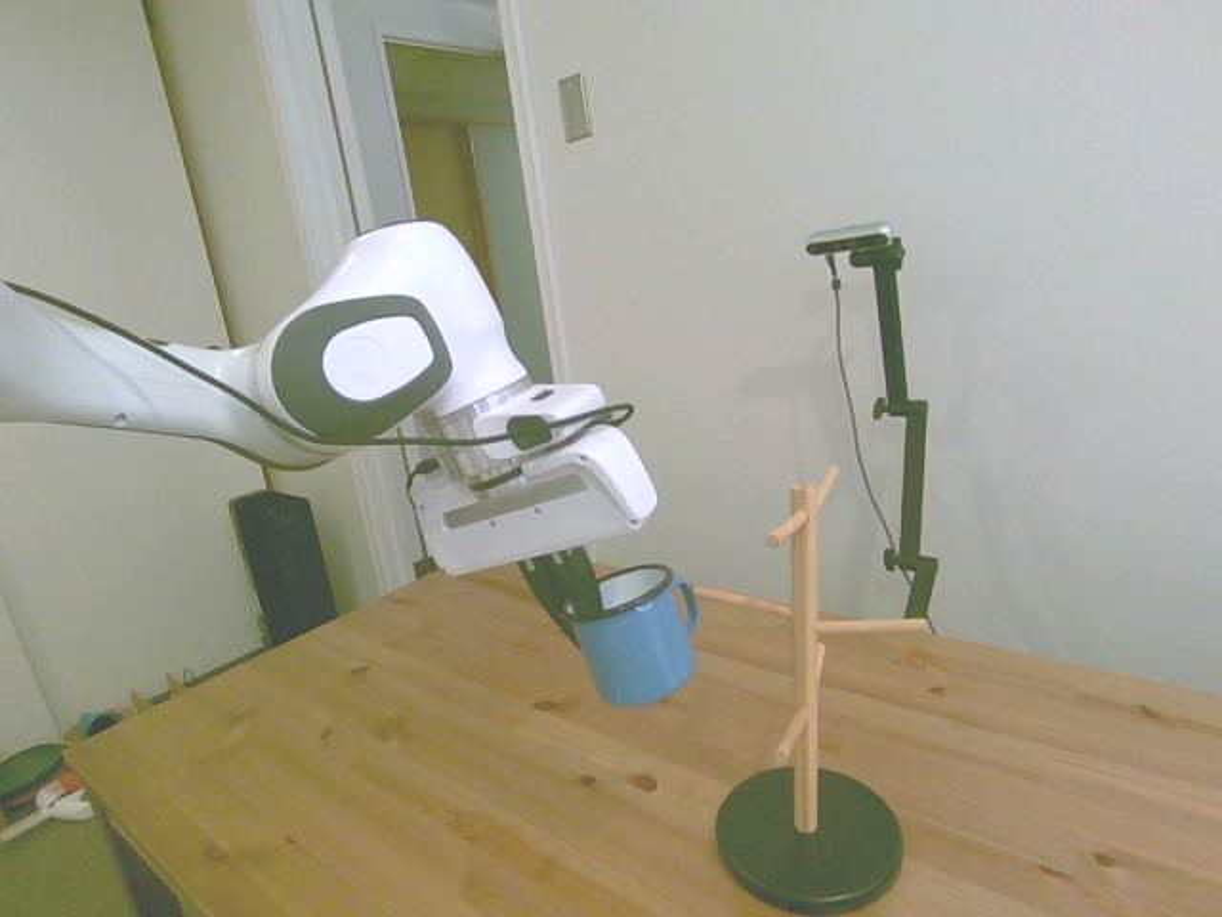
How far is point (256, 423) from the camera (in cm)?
49.2
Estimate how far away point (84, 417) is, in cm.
46.2
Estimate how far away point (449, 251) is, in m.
0.512
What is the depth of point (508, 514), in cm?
55.9
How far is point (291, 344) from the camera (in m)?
0.437
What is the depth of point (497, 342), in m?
0.528
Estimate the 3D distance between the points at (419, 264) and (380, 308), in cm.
5.4
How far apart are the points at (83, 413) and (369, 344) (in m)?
0.182
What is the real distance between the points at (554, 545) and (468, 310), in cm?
17.8
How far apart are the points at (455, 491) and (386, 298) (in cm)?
16.4
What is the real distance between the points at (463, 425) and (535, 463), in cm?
5.6
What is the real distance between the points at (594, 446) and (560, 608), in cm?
15.1
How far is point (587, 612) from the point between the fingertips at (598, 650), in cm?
4.4
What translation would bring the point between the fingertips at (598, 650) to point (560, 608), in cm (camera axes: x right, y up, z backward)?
-2.9, 3.6, 1.4
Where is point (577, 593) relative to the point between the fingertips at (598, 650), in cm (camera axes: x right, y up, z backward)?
-1.5, 5.0, 2.7
